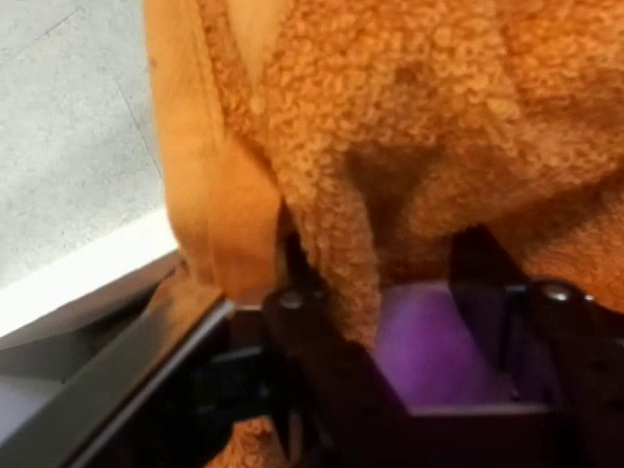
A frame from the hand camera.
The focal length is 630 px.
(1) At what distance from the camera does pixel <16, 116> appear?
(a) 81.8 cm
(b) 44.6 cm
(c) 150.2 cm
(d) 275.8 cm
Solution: a
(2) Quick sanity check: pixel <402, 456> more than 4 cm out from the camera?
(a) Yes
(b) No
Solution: a
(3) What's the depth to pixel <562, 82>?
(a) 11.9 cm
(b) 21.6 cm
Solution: a
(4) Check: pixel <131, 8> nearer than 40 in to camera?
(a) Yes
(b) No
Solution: a
